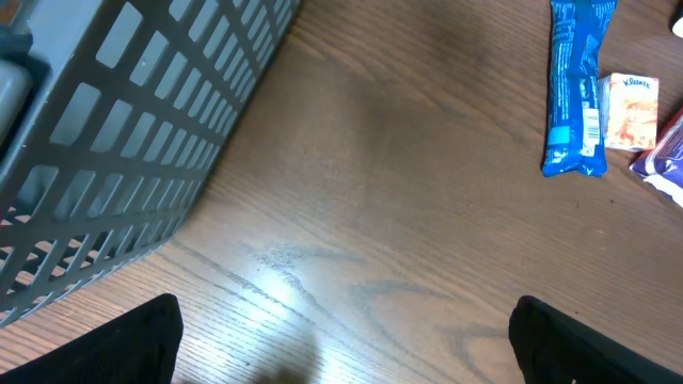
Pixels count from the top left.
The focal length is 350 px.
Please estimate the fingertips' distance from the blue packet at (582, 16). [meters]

0.42

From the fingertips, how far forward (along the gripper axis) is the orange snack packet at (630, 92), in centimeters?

29

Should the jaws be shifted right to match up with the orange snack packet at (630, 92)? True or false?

True.

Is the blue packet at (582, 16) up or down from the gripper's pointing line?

up

